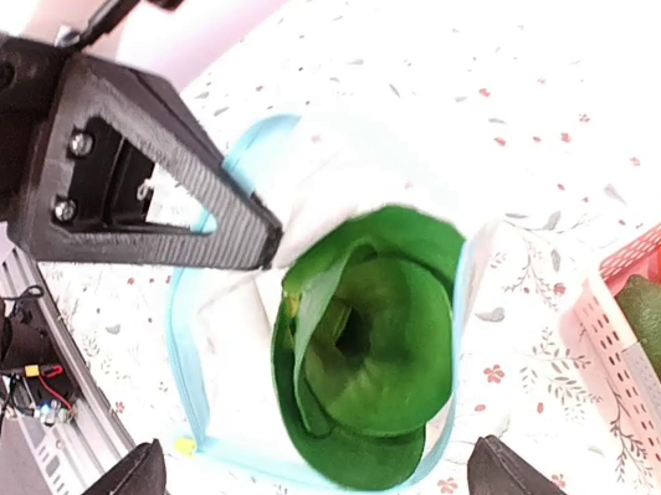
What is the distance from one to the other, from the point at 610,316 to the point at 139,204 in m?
0.273

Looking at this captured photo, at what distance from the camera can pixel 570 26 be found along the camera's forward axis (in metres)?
0.457

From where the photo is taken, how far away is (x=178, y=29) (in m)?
0.573

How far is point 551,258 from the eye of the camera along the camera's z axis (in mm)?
340

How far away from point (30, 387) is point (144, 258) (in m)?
0.434

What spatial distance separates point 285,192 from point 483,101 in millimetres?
395

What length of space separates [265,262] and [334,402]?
7.8cm

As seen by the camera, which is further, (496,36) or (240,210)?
(496,36)

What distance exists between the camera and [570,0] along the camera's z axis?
1.420 feet

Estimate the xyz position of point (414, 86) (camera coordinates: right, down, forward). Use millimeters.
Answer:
(100, -189, 468)

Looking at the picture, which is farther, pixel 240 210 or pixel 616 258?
pixel 616 258

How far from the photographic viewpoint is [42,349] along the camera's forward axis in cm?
41.5

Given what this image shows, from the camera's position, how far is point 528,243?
35.2 centimetres

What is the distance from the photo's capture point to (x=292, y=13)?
23.97 inches

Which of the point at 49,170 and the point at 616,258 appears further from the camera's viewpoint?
the point at 616,258

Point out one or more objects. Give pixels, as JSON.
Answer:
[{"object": "bok choy", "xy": [369, 347]}]

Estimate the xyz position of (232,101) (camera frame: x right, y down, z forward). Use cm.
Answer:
(-13.1, -19.9, 54.1)

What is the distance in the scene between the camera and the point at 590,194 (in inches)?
13.95
